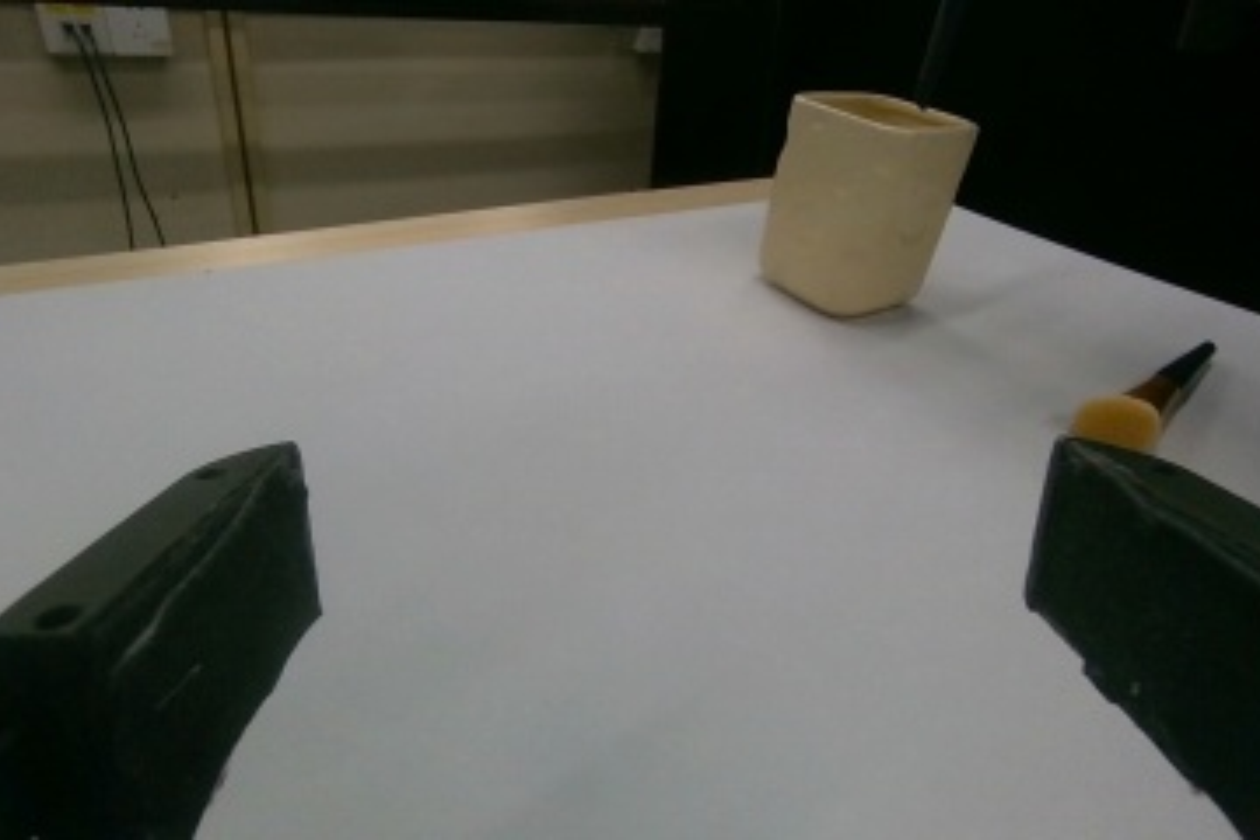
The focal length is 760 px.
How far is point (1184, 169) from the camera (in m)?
0.85
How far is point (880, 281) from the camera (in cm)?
42.9
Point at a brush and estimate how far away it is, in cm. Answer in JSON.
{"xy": [1121, 421], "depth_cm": 34.6}
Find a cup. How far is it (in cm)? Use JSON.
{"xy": [876, 152], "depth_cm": 38.7}
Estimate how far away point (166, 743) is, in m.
0.06
